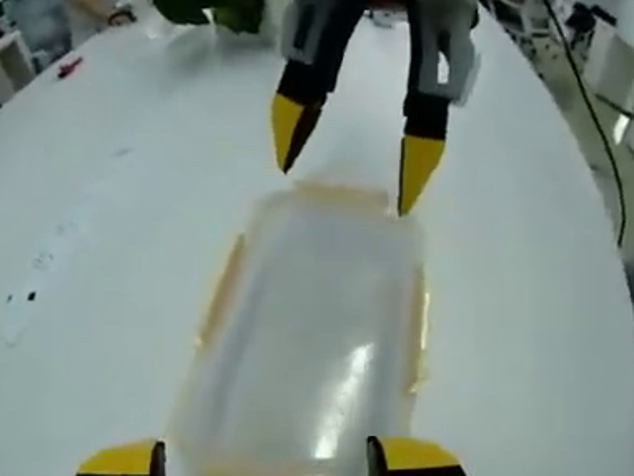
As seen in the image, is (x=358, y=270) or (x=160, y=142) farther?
(x=160, y=142)

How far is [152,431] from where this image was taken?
0.197 m

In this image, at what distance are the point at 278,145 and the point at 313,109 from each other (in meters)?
0.031

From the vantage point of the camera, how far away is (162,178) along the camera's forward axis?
354mm

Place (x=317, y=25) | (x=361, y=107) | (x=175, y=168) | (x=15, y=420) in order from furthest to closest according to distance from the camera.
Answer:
(x=361, y=107) → (x=175, y=168) → (x=15, y=420) → (x=317, y=25)

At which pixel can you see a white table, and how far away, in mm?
(59, 293), 264 mm

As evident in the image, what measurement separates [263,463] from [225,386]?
6.0cm

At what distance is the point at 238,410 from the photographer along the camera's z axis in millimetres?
212

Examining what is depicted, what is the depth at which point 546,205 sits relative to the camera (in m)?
0.338

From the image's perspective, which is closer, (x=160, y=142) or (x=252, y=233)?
(x=252, y=233)

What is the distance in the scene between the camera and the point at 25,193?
35.7 cm

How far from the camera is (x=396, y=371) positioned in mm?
230

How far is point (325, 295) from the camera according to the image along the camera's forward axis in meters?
0.268

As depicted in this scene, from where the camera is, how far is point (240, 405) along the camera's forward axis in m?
0.214

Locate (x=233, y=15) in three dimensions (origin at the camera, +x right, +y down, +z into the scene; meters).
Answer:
(-0.124, -0.382, 0.504)

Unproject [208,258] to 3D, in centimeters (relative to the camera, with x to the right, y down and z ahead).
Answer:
(-9.1, 1.7, 28.8)

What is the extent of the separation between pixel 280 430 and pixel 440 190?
0.265 meters

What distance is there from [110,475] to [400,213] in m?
0.181
